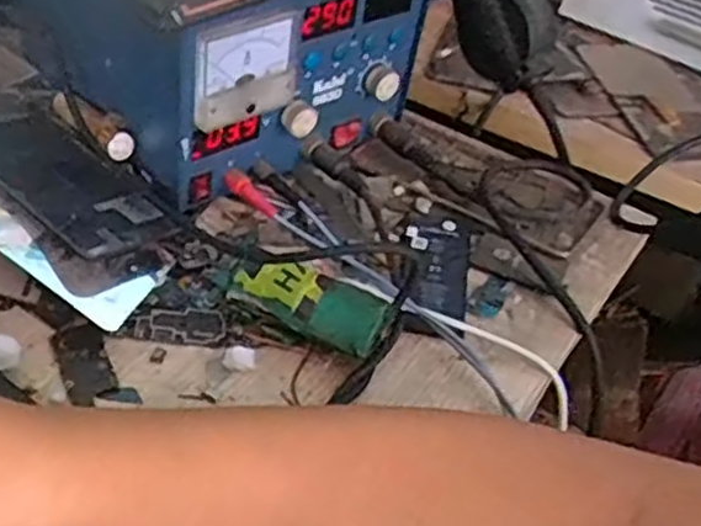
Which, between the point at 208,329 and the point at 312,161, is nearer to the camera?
the point at 208,329

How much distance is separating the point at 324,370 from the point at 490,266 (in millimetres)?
132

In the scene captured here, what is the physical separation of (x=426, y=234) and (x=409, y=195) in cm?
3.8

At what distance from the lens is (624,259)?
53.5cm

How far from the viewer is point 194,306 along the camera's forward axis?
452 millimetres

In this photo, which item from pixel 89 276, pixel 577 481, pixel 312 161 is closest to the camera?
pixel 577 481

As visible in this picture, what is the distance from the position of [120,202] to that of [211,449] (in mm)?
203

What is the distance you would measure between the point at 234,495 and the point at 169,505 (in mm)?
25

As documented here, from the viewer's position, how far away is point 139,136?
1.623 ft

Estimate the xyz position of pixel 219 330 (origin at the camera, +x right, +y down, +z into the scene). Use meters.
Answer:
(-0.073, 0.037, 0.448)

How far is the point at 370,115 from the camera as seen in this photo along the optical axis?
55.6cm

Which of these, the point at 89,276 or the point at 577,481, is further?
the point at 89,276

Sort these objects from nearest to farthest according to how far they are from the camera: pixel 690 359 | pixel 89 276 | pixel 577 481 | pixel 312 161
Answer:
pixel 577 481
pixel 89 276
pixel 312 161
pixel 690 359

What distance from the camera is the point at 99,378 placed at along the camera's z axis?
0.412 m

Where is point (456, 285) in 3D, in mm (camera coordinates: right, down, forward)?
(59, 13, 498)

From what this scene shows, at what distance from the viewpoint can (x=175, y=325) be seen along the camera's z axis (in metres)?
0.445

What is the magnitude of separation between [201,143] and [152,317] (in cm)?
11.0

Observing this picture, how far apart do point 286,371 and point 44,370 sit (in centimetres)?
12.7

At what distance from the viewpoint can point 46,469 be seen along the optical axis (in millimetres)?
285

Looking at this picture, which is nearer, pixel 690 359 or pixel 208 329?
pixel 208 329

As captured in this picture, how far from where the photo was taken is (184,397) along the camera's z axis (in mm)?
416

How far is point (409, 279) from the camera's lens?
19.13 inches

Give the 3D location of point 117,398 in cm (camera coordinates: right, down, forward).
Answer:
(-11.9, 6.9, 41.0)
